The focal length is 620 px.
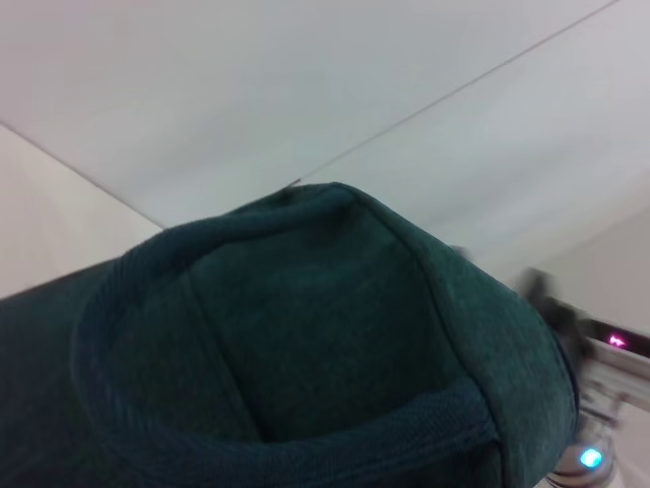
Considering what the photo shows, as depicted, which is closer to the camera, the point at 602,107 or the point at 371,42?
the point at 371,42

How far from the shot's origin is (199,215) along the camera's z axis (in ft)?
2.062

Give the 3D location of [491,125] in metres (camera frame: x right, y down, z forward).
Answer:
(0.201, -0.141, 0.724)

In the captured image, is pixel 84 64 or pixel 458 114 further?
pixel 458 114

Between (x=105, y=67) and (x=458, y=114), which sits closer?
(x=105, y=67)

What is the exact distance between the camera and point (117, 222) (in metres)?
0.527

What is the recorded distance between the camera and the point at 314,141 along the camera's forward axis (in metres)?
0.600

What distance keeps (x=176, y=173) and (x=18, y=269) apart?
21.7cm

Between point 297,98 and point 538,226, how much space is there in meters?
0.817

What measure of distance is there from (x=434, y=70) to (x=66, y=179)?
336 mm

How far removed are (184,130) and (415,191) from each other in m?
0.379

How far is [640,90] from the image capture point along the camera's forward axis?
0.835m

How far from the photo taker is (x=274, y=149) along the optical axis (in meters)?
0.584

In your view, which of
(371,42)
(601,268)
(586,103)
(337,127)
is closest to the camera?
(371,42)

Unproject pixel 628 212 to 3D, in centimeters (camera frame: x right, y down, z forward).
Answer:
(73.1, -8.0, 147.4)

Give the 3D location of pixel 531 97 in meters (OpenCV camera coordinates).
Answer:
(0.241, -0.170, 0.706)

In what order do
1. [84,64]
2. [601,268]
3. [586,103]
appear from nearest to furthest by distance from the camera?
[84,64] < [586,103] < [601,268]

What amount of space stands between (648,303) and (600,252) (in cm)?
16.2

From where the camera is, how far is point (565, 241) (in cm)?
143.7

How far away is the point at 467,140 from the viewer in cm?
73.5

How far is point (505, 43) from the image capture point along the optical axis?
0.590 m

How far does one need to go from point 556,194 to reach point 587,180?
0.062 metres

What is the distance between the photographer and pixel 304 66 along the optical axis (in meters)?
0.497
